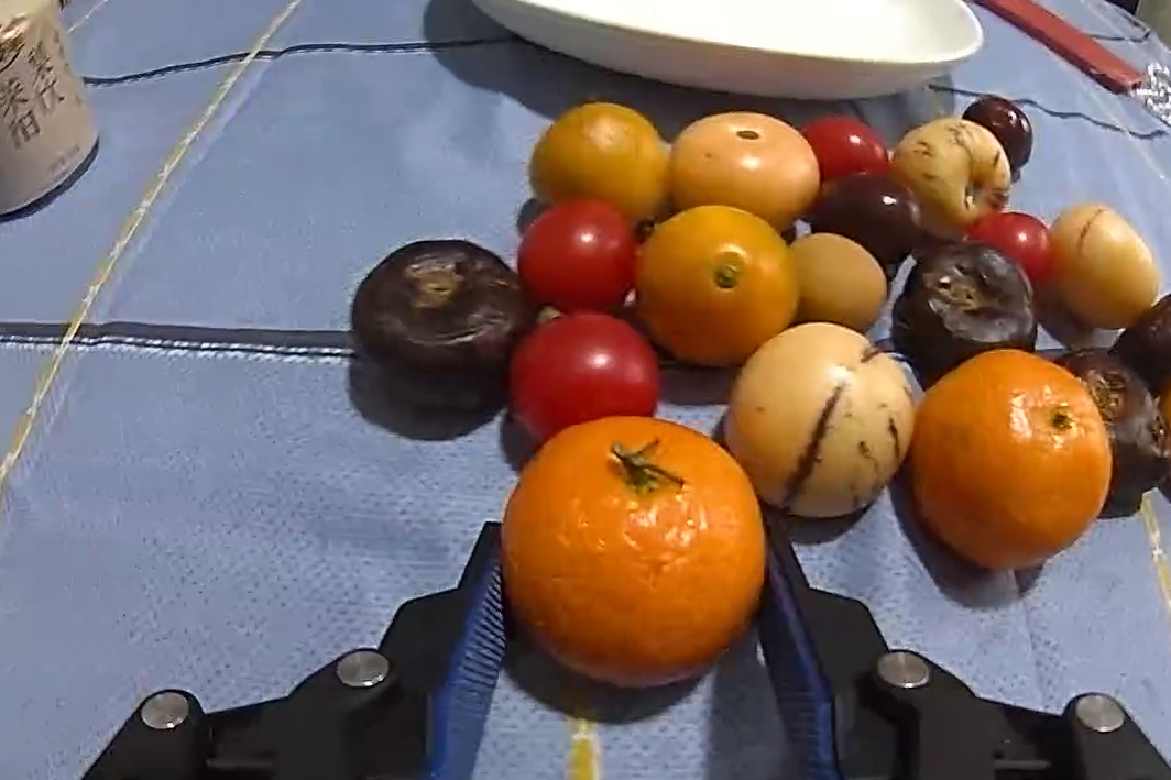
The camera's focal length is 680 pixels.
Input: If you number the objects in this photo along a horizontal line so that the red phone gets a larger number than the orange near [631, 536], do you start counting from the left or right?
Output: left
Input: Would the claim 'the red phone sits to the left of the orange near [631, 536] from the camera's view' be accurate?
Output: no
